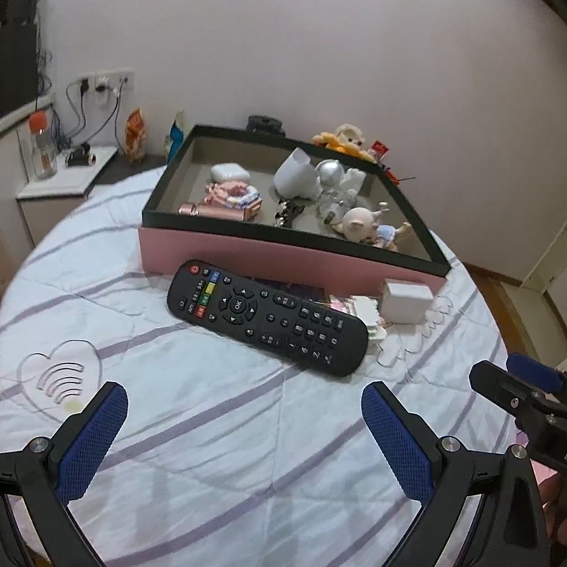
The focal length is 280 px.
How wide is the black remote control where the fingers would close on it? Measure in centimetres. Just the number.
4.2
how long is the thing, the black remote control
Measure in centimetres. Just the number.
15.1
Tell me how far into the scene the small white box at column 405, row 301 sits, measured from the camera. Measure in centimetres. Just the number.
21.4
What's the range from the camera to the black remote control? Measure in centimetres. Just the number.
18.9
How far is the black remote control at column 323, row 339 located from the small white box at column 405, row 301? Measure in centimetres. Just the number.
9.1
